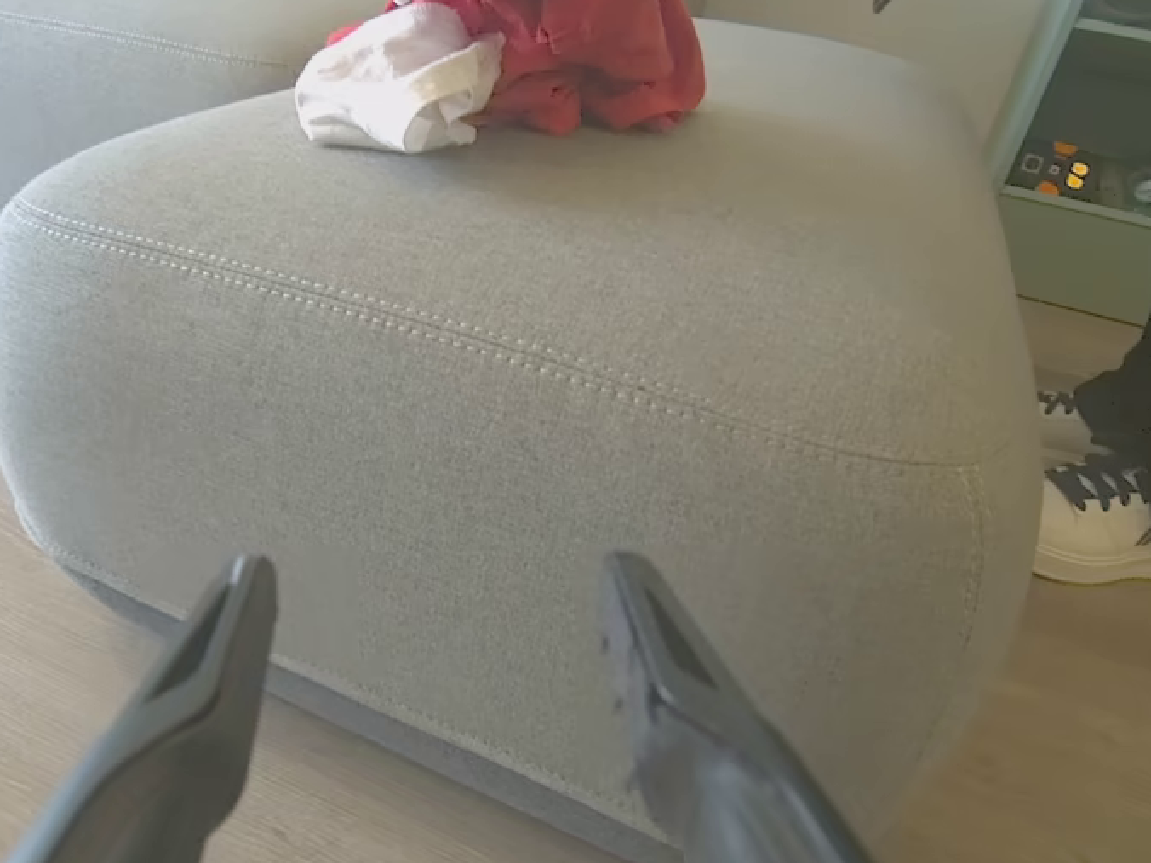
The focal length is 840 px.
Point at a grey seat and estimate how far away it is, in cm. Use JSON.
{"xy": [482, 319], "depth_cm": 36.6}
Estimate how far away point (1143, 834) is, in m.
0.60
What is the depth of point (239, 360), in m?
0.41
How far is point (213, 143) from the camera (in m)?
0.48
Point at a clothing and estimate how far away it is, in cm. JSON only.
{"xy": [552, 11], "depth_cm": 43.5}
